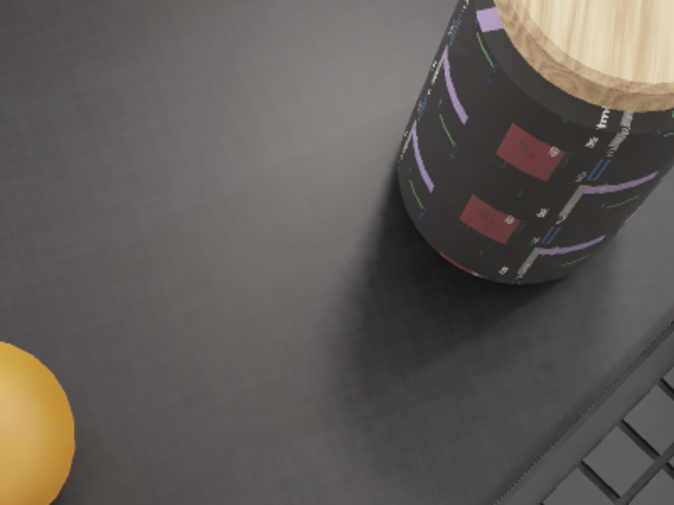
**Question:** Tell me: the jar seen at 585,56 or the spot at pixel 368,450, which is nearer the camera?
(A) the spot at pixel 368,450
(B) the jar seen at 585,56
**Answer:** (B)

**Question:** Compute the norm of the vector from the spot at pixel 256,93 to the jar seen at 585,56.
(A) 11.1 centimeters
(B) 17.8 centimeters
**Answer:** (B)

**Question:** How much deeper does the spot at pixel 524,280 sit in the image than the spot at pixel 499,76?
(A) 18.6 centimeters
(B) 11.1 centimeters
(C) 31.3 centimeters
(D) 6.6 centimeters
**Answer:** (B)

